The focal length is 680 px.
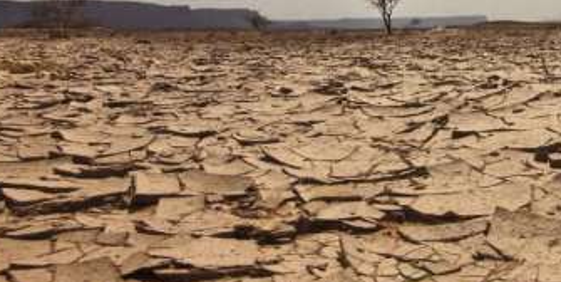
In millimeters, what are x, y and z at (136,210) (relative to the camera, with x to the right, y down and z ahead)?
(-466, 232, 2497)

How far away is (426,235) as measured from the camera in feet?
6.46

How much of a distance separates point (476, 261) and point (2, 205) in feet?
5.45

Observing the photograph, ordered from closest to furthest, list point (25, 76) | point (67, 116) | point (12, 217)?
1. point (12, 217)
2. point (67, 116)
3. point (25, 76)

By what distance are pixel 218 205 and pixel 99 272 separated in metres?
0.58

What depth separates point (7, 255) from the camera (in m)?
2.12

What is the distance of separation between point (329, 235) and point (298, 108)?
7.16 ft

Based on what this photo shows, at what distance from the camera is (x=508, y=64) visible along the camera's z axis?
5665 mm

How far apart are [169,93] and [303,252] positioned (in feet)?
11.3

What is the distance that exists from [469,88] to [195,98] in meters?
1.89

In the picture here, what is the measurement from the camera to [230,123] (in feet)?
12.7

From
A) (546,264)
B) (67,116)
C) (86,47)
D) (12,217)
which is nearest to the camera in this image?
(546,264)

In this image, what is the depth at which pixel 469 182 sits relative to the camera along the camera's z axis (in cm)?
240

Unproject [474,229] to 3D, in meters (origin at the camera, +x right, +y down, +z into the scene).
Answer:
(0.57, 0.26, 1.96)

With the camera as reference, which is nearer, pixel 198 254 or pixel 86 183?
pixel 198 254

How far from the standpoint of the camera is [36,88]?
18.4ft

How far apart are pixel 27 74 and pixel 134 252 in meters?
5.07

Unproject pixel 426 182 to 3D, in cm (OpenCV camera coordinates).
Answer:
(53, 15, 246)

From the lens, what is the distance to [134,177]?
2851mm

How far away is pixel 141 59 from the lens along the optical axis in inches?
343

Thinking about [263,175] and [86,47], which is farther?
[86,47]

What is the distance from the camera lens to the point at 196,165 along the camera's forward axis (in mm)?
3019

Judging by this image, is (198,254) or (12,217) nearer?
(198,254)
